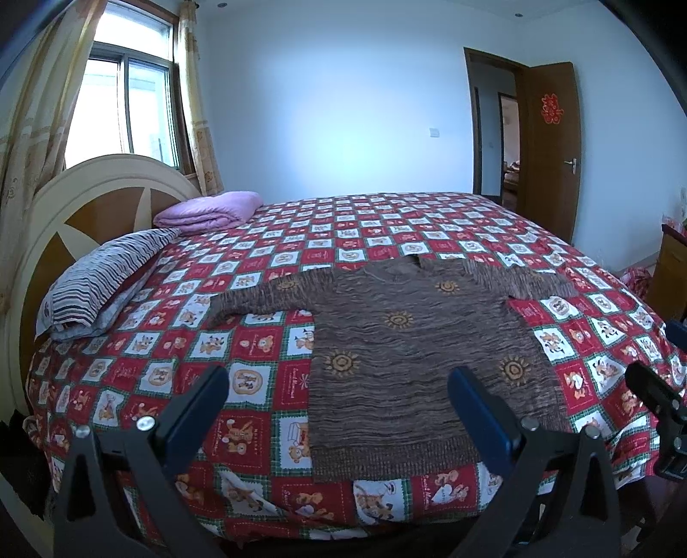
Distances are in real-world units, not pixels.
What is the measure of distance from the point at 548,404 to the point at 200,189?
2.056 meters

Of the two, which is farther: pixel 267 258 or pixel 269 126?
pixel 269 126

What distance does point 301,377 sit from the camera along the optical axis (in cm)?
37.3

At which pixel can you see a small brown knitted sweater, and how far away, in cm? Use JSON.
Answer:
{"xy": [412, 344], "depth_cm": 40.7}

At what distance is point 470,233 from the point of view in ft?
2.649

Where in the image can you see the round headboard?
[95,202]

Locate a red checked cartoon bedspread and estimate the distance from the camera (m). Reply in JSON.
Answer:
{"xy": [387, 232], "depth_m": 0.890}

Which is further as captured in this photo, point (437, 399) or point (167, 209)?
point (167, 209)

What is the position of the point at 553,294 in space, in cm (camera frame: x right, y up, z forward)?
(49.6, -0.5, 44.6)

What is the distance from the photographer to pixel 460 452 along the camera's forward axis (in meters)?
0.250

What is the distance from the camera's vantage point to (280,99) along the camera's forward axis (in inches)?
72.52

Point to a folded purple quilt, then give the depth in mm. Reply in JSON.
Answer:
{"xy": [211, 210], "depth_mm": 1113}

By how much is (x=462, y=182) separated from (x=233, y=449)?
9.016 feet

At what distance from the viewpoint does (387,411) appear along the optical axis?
1.014 feet

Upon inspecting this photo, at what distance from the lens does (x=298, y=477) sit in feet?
0.830

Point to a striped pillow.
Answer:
[107,275]

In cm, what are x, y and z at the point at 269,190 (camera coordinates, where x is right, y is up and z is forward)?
(-60.8, 94.4, 224.6)

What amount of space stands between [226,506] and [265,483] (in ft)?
0.201

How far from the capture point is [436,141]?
2067mm

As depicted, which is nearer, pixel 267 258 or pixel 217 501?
pixel 217 501

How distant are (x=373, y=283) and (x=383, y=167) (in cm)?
199.8

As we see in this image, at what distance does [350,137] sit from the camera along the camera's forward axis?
6.757ft
